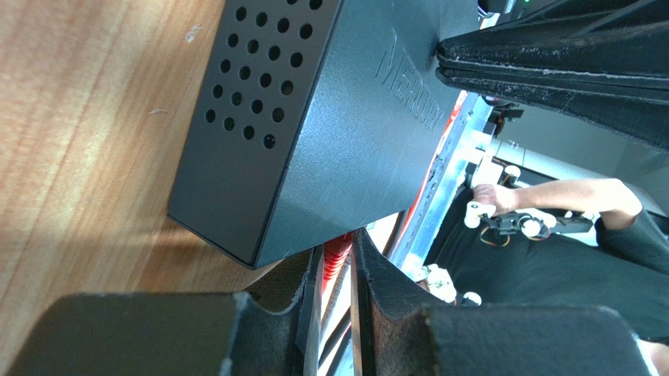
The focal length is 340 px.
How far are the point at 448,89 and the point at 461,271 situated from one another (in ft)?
2.86

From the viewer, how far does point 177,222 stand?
2.80 inches

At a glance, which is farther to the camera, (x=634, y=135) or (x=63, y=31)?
(x=634, y=135)

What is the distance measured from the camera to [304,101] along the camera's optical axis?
0.191 ft

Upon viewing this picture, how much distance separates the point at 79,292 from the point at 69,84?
0.125ft

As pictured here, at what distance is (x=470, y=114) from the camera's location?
434 mm

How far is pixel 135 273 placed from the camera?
0.236ft

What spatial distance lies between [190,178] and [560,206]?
3.482ft

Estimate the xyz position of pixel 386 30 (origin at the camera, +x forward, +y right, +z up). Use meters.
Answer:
(0.074, 0.010, 0.035)

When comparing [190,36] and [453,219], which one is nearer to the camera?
[190,36]

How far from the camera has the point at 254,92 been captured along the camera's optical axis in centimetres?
6.2

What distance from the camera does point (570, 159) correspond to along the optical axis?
4.05 meters

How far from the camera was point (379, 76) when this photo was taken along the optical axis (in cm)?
8.0

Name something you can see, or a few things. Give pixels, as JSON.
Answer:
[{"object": "red plug", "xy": [337, 247]}]

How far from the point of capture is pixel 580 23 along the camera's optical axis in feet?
0.34

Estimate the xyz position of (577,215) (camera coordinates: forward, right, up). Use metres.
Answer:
(0.924, 0.655, -0.067)

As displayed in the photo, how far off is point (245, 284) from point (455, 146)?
1.346 ft
